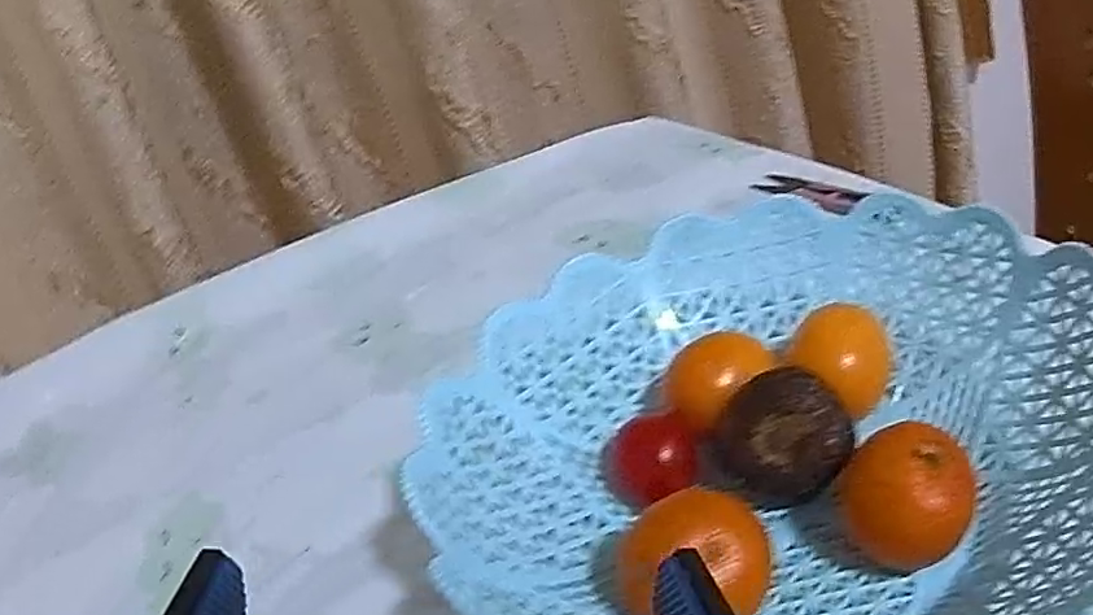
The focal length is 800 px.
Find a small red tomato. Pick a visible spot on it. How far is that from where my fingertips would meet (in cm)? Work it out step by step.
Where the fingertips would meet: at (446, 582), depth ≈ 12.9 cm
Small red tomato: at (655, 446), depth ≈ 23.4 cm
Ahead = object depth − fingertip depth = 23.4 − 12.9 = 10.5 cm
Right of the fingertips ≈ 6.4 cm
Down from the fingertips ≈ -1.1 cm
Distance = √(ahead² + right² + down²) = √(10.5² + 6.4² + (-1.1)²) = 12.3 cm
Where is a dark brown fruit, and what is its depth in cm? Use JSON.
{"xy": [785, 435], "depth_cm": 21.2}
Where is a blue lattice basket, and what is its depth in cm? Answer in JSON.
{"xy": [1022, 353], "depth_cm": 20.2}
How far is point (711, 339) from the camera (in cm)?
24.8
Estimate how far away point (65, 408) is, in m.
0.480
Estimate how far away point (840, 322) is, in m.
0.232
